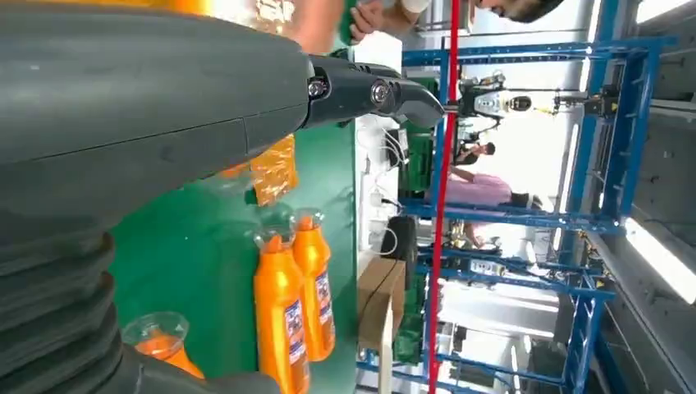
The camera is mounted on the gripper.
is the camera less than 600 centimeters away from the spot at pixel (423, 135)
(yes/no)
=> Yes.
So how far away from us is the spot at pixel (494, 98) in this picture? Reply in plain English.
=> Roughly 371 centimeters.
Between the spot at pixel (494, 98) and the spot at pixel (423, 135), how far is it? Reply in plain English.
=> roughly 171 centimeters
